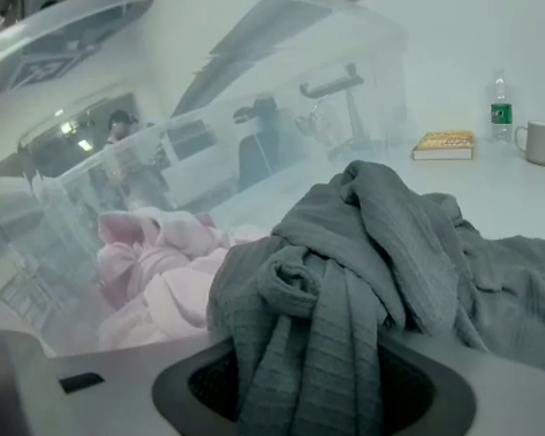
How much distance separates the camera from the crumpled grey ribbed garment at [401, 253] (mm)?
83 mm.

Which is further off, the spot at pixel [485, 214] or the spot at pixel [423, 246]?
The spot at pixel [485, 214].

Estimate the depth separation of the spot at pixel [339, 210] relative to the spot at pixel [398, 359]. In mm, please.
48 mm.

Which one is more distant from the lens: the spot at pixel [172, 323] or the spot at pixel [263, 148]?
The spot at pixel [263, 148].

